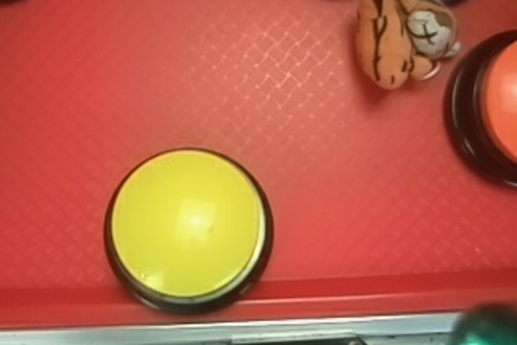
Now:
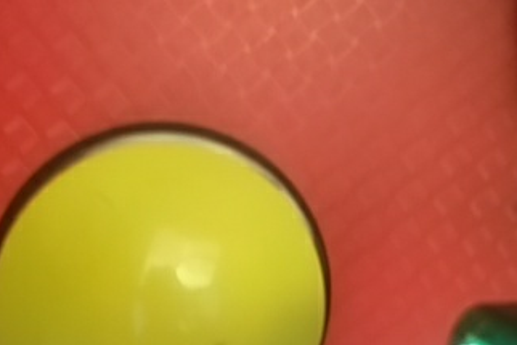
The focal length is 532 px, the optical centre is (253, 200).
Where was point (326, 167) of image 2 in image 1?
[265, 160]
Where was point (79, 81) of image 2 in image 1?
[137, 137]
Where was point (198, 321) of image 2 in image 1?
[201, 222]
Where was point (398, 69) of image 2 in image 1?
[293, 106]
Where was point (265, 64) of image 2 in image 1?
[225, 115]
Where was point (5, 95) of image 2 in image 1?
[103, 149]
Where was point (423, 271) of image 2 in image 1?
[328, 208]
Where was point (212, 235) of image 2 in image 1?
[202, 184]
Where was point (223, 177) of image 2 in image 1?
[205, 160]
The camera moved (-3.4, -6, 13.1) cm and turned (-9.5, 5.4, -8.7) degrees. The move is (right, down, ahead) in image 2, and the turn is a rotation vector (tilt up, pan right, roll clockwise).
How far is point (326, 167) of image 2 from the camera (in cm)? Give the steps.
Same point in image 1: (265, 160)
Lens distortion: small
Corrected for the turn = (265, 160) rotated by (9.5, -5.4, 8.7) degrees = (227, 68)
Parallax in x = 227 − 326 = -99 px
Pixels from centre = 227 − 253 = -26 px
Depth = (focal length × move right − pixels from centre × move ahead) ÷ parallax = (532 × (-3.4) − (-26) × 13.1) ÷ (-99) = (-1808.8 − (-340.6)) ÷ (-99) = -1468.2 ÷ (-99) = 14.8 cm
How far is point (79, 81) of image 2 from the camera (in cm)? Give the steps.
Same point in image 1: (137, 137)
Lens distortion: small
Corrected for the turn = (137, 137) rotated by (9.5, -5.4, 8.7) degrees = (96, 20)
Parallax in y = 20 − 81 = -61 px
Pixels from centre = 20 − 200 = -180 px
Depth = (focal length × move down − pixels from centre × move ahead) ÷ parallax = (532 × (-6) − (-180) × 13.1) ÷ (-61) = (-3192 − (-2358)) ÷ (-61) = -834 ÷ (-61) = 13.7 cm
